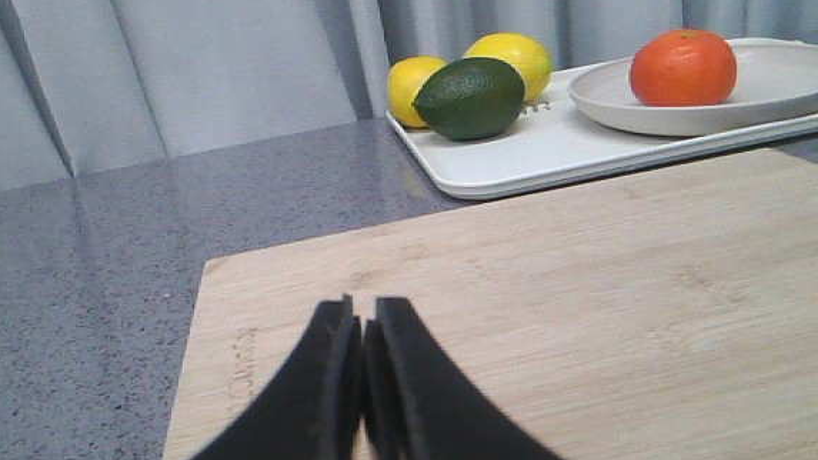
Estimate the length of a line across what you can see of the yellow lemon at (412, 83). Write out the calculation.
Real size: about 5.9 cm
Edge pixels: (400, 121), (421, 56)
Size in the image = sqrt((421 - 400)^2 + (121 - 56)^2) = 68 px
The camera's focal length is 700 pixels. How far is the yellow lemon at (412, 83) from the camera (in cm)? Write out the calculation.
Depth = focal length * real size / size in the image = 700 * 5.9 / 68 = 60.7 cm
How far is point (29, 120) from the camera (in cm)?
63.9
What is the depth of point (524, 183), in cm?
43.5
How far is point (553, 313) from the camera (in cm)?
27.6
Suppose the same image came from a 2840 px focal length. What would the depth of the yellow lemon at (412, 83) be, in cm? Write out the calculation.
Depth = focal length * real size / size in the image = 2840 * 5.9 / 68 = 246.4 cm
